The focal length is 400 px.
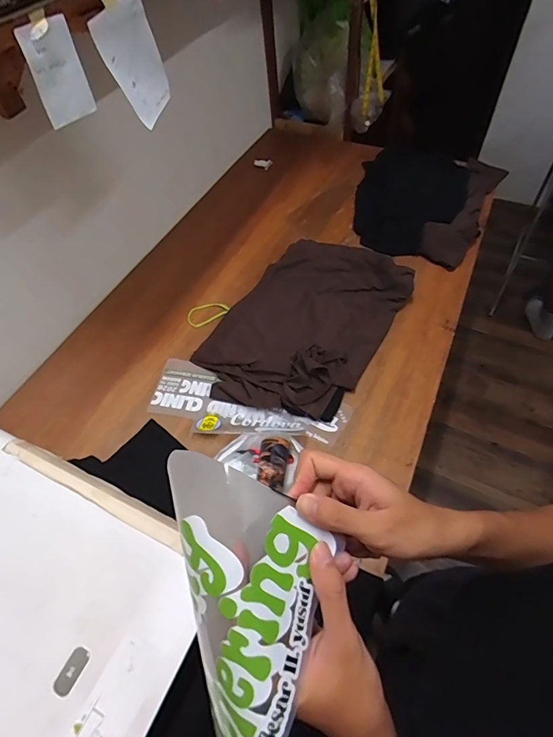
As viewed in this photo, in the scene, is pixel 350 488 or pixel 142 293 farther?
pixel 142 293

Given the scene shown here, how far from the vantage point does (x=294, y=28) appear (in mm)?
1494

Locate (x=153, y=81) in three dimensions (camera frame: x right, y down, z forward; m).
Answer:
(-0.193, -0.453, 0.631)

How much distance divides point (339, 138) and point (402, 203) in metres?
0.483

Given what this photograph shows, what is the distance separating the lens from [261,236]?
3.871 ft

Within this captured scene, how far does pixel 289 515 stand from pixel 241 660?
0.088 metres

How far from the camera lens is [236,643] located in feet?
0.829

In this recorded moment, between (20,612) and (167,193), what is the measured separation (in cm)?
117.7

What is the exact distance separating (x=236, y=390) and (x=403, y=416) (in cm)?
36.9

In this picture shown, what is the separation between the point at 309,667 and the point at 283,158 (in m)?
1.535

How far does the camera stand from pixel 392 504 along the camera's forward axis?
0.295 meters

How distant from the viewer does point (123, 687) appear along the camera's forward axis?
0.506 m

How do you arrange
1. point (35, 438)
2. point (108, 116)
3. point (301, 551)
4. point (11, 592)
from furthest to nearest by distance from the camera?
1. point (108, 116)
2. point (35, 438)
3. point (11, 592)
4. point (301, 551)

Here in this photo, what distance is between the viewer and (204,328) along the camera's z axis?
1.039 meters

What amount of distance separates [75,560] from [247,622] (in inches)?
17.32

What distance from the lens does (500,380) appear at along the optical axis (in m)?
1.880

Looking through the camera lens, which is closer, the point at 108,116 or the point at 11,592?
the point at 11,592

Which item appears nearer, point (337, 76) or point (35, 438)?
point (35, 438)

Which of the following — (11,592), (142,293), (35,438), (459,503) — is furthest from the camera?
(459,503)

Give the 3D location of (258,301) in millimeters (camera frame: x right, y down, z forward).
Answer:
(-48, -178, 1055)

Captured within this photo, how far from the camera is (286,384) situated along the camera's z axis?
2.927 feet

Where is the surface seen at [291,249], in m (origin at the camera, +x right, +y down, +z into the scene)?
(0.043, -0.341, 1.145)

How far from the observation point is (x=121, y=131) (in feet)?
3.486
